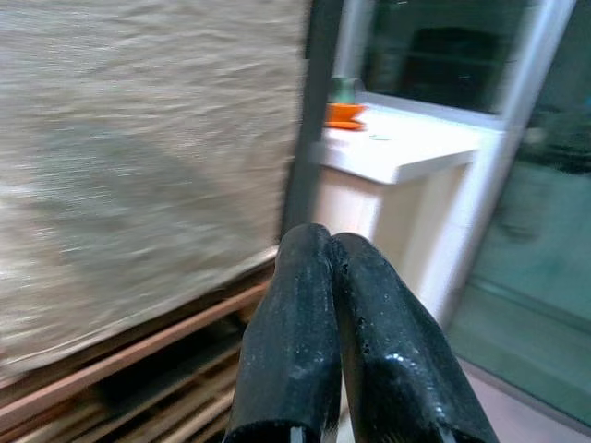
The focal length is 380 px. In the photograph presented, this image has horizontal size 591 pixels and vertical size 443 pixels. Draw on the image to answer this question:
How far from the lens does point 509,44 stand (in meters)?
0.974

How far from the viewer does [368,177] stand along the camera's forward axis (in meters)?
0.661

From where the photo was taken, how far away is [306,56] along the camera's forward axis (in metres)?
0.458

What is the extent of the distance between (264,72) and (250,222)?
0.178 metres

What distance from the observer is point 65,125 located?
275 mm

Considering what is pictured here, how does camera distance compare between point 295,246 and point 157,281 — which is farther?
point 157,281

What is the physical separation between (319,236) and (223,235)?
0.362 metres

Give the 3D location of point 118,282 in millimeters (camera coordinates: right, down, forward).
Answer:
(-164, 61, 347)

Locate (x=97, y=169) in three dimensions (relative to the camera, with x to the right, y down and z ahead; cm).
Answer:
(-15.9, -3.8, 30.1)

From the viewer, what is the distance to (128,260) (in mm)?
348

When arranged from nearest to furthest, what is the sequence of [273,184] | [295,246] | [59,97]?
[295,246]
[59,97]
[273,184]

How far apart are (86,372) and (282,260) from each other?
14.14 inches

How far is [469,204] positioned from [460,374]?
1.080 metres

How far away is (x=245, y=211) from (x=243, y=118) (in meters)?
0.112

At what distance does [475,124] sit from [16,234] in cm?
106.2

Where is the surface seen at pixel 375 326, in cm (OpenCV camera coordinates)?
(1.3, 1.8, 6.2)

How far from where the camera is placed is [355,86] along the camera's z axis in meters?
0.982

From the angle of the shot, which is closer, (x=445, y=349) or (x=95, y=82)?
(x=445, y=349)

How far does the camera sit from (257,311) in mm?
68

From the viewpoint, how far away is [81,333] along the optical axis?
33.3 cm

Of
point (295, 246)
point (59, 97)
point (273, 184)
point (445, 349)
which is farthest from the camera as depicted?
point (273, 184)

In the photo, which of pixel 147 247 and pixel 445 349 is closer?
pixel 445 349

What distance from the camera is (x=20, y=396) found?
314 millimetres
